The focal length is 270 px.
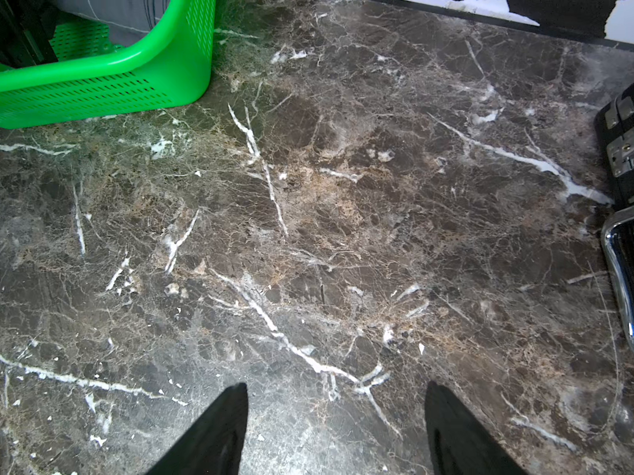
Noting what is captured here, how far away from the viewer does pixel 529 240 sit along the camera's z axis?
0.227 metres

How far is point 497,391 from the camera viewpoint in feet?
0.685

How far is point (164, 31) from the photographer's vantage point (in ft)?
0.803

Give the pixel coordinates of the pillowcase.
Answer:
(121, 13)

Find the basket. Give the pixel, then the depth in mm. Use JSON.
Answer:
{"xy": [80, 90], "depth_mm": 297}

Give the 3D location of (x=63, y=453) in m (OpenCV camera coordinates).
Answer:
(-0.257, 0.206, 0.283)

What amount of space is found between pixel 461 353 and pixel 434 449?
166 mm

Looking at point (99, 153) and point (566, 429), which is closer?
point (566, 429)

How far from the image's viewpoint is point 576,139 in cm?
23.6

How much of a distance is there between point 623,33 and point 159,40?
1.459ft

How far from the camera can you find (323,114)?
0.301m

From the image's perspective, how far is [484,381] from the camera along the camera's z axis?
8.36 inches

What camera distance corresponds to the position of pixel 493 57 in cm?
27.1

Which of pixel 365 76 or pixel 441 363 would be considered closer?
pixel 441 363

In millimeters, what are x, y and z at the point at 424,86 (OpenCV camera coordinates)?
(116, -151, 281)

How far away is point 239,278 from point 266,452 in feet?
0.491

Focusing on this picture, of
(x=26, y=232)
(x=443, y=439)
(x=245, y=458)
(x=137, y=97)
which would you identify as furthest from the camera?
(x=26, y=232)

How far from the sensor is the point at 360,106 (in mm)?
293

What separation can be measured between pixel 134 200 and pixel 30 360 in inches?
7.93
